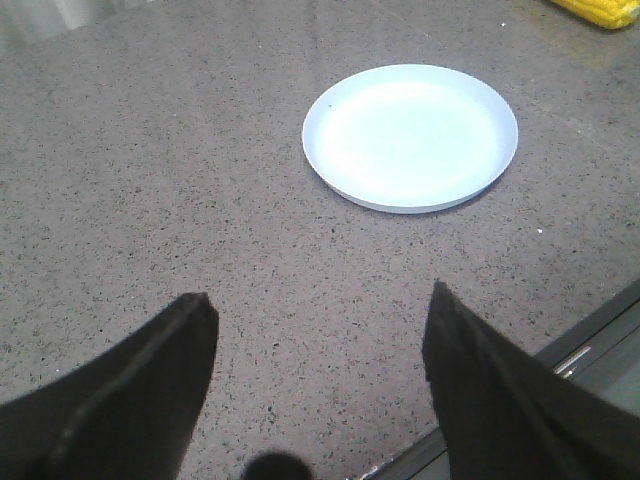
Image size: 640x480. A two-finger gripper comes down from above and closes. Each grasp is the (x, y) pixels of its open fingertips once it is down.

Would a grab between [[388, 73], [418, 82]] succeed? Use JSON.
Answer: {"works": false, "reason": "too_narrow"}

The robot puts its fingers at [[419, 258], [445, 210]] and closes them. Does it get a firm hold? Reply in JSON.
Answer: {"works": false, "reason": "finger_hits_object"}

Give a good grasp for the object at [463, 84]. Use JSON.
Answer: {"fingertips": [[430, 100], [437, 61]]}

